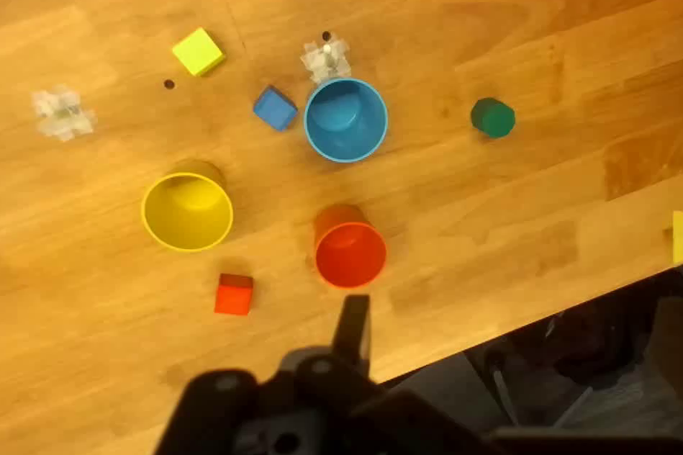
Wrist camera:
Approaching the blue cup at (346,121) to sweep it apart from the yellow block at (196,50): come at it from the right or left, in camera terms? left
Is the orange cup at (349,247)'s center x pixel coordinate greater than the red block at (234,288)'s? yes
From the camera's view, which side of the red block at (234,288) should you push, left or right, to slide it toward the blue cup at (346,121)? left
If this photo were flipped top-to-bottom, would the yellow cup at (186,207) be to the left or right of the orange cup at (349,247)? left
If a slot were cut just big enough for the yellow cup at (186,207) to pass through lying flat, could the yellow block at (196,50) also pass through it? yes
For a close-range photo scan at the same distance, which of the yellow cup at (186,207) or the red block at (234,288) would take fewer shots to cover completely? the red block
